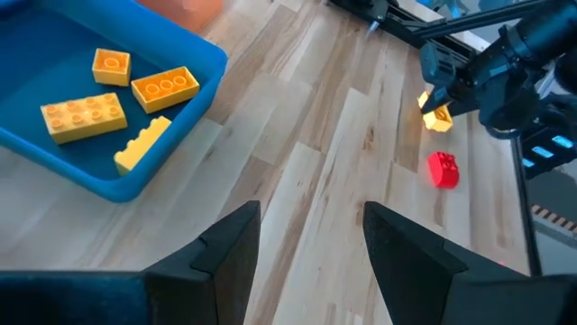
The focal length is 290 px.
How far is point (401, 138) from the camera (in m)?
0.435
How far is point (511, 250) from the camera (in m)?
0.396
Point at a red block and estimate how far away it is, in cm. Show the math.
Pixel: (444, 170)
Edges: (439, 152), (448, 188)
Size in the image = sqrt((448 - 439)^2 + (188 - 152)^2) = 37 px
Physical size: about 5.2 cm
Distance = focal length * physical size / size in the image = 290 * 5.2 / 37 = 40.8 cm
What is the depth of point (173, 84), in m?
0.333
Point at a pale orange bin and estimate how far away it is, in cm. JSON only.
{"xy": [191, 18], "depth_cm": 37.8}
